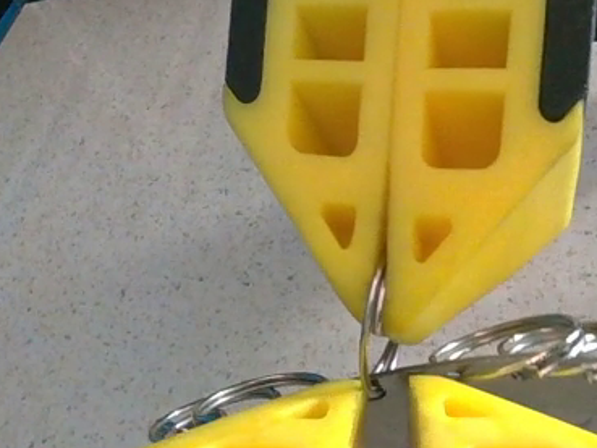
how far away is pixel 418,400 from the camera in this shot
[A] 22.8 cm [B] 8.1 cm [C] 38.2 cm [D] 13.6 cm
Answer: B
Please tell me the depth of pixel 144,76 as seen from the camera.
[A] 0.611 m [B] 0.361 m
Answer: A
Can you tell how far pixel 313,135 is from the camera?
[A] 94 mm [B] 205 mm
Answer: A
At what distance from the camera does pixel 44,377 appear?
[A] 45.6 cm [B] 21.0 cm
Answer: A
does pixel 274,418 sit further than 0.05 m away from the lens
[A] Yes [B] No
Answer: A
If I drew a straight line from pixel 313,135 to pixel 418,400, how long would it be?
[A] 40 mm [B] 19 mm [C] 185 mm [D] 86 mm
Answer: A
